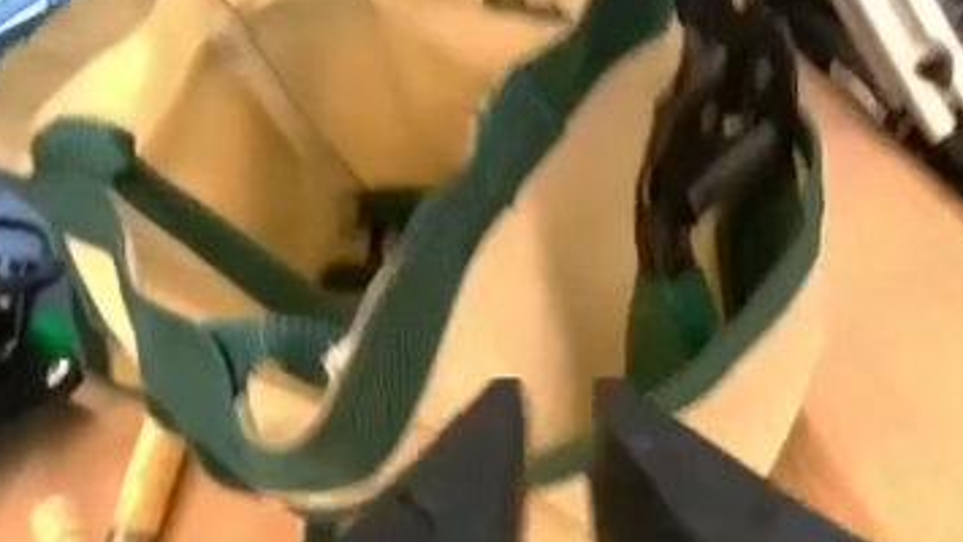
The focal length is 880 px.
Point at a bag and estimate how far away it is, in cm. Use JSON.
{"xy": [313, 123], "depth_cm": 30.3}
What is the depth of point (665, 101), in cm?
14.5
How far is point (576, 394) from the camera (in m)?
0.156
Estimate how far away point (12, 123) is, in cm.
22.5
